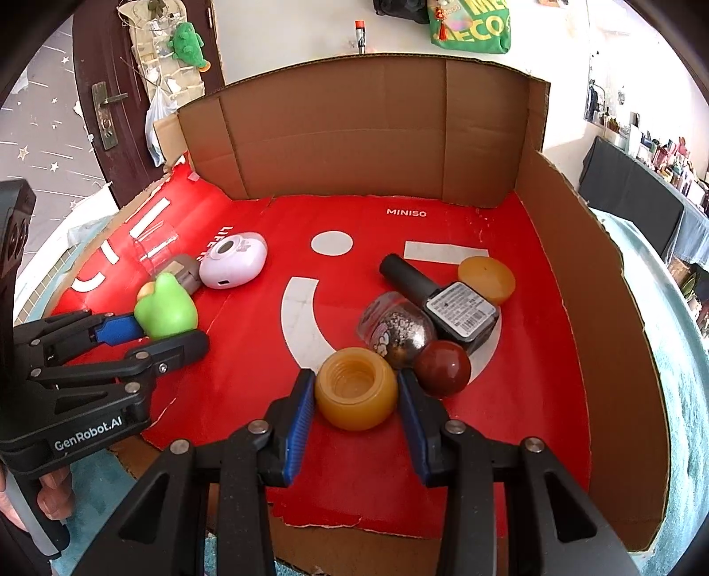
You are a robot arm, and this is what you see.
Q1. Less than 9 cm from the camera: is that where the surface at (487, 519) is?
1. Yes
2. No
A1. 1

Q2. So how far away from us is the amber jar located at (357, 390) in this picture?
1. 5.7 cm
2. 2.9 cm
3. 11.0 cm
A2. 3

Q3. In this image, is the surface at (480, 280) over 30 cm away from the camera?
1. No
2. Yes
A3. 1

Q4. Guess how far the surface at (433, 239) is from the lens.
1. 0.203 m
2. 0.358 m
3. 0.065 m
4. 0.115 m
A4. 1

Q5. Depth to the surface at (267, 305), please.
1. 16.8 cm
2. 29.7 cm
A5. 1

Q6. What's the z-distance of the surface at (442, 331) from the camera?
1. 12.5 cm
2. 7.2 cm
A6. 1

